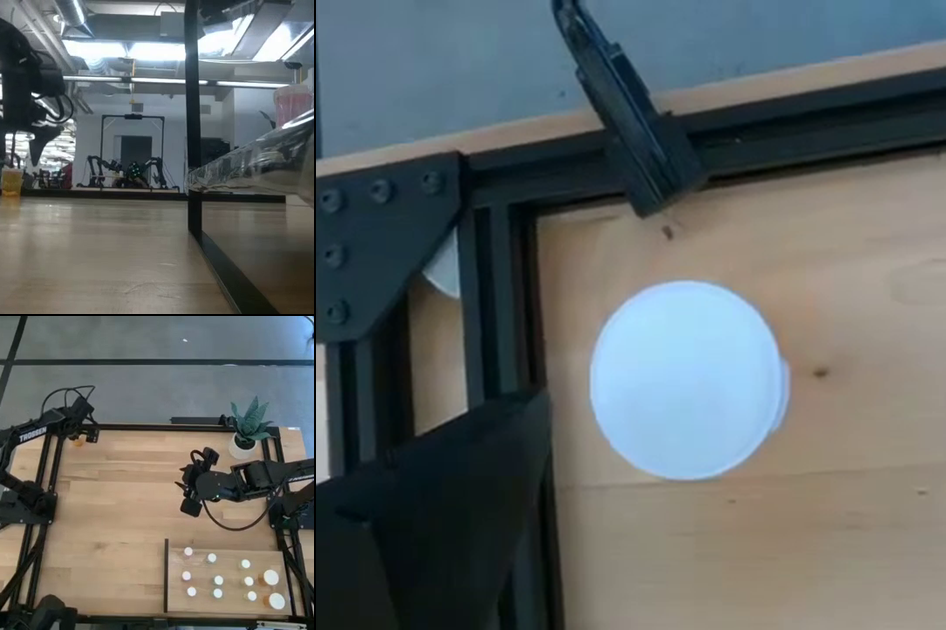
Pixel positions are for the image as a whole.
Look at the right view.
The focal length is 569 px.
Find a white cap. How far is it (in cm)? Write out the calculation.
Pixel: (686, 381)
Opposite edges: (616, 309), (756, 450)
Apparent span = √((756 - 616)² + (450 - 309)²) = 199 px
True span ≈ 4.5 cm
Distance from the camera = focal length × true span / apparent span = 569 × 4.5 / 199 = 12.9 cm
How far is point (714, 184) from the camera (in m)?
0.20
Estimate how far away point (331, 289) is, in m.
0.20
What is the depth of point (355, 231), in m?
0.20
